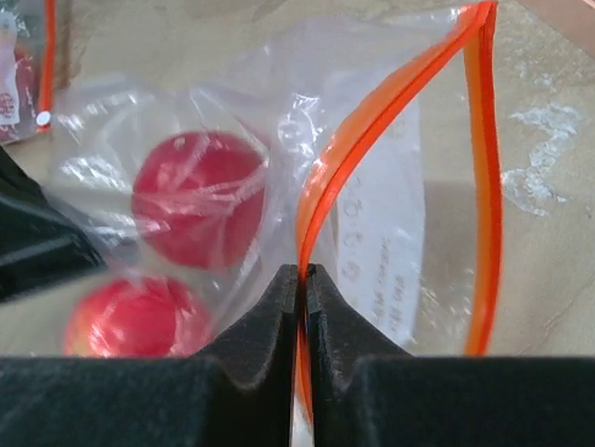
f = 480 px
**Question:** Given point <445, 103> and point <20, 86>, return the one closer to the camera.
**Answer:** point <445, 103>

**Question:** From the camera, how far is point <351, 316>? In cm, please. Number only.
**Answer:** 10.0

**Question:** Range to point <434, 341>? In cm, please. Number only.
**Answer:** 24.7

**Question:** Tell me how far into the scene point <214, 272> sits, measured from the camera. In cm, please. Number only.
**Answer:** 26.9

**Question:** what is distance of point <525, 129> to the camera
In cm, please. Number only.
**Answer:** 24.9

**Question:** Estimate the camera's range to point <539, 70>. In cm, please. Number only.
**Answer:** 25.3

